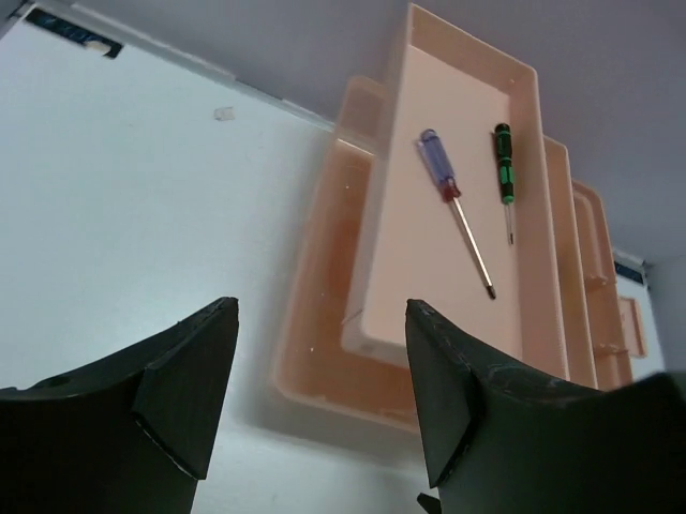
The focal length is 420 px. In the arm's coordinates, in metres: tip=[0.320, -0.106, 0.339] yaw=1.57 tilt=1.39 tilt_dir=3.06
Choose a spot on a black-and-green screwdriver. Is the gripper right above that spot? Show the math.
Black-and-green screwdriver: at (504, 138)
Going straight down, the gripper lands at: (193, 419)
Error right in the image ≈ 0.246 m
Error up in the image ≈ 0.269 m
Image right, in the arm's axes = (cos(yaw), sin(yaw)) = (cos(1.57), sin(1.57)) = (0.001, 1.000)
Image up, in the arm's axes = (-sin(yaw), cos(yaw)) = (-1.000, 0.001)
Move = error right × image right + error up × image up = 0.246 × (0.001, 1.000) + 0.269 × (-1.000, 0.001) = (-0.269, 0.246) m
New position = tip + move = (0.320, -0.106) + (-0.269, 0.246) = (0.051, 0.140) m
Distance to move = √((-0.269)² + 0.246²) = 0.365 m
Lined up (within 0.02 m)? 0.365 ≥ 0.02, so no
